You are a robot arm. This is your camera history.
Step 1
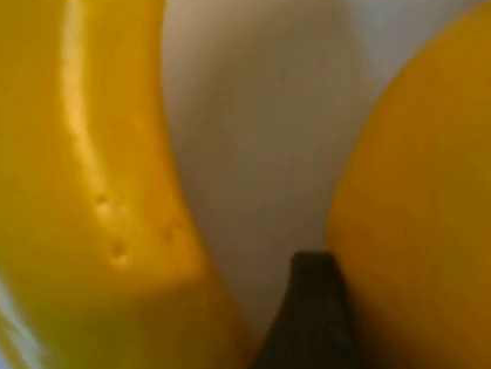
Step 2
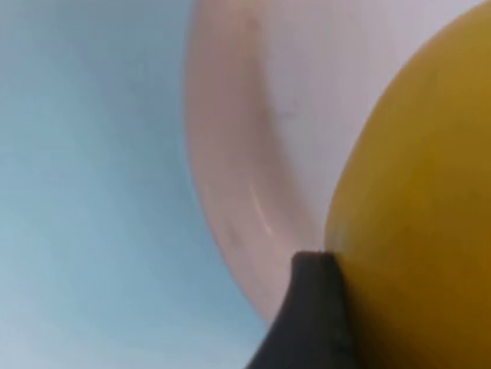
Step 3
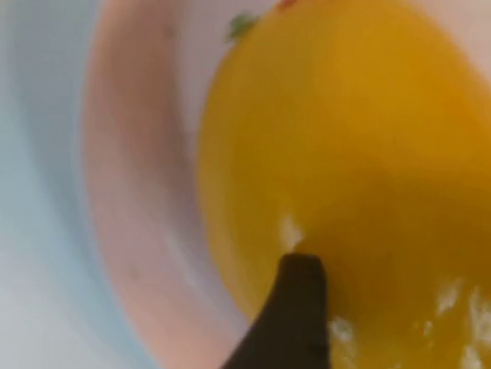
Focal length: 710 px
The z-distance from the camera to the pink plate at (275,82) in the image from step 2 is 19.1 centimeters.
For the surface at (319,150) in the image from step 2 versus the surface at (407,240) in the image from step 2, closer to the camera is the surface at (407,240) in the image from step 2.
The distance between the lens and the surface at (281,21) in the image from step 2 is 18.5 centimeters.
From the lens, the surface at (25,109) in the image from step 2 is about 21.6 centimeters away.
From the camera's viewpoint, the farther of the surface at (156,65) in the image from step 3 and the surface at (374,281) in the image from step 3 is the surface at (156,65) in the image from step 3.
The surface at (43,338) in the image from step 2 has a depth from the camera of 24.5 centimeters.
